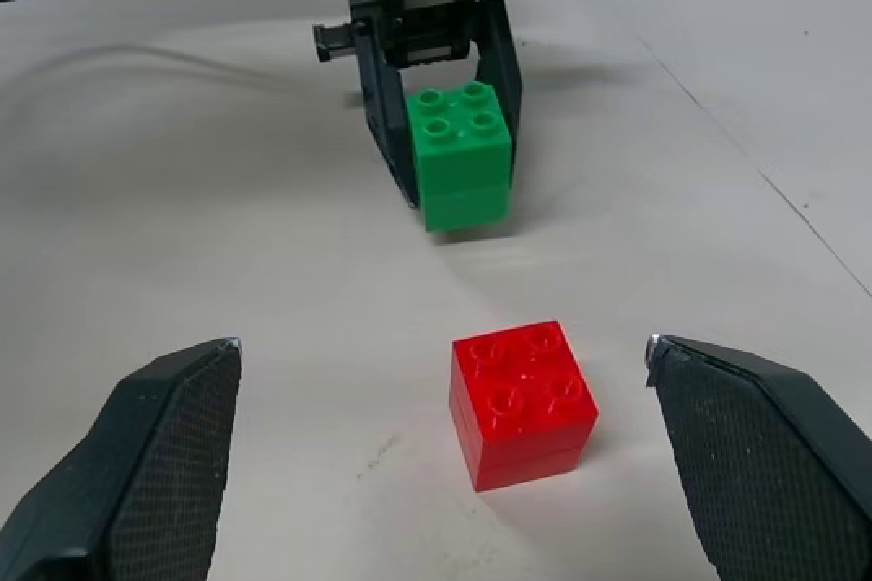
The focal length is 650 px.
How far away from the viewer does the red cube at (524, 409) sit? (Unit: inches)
6.2
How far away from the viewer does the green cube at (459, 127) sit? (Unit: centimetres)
20.9
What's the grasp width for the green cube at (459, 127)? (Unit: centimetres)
3.1
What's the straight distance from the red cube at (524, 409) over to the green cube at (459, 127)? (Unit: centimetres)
9.7
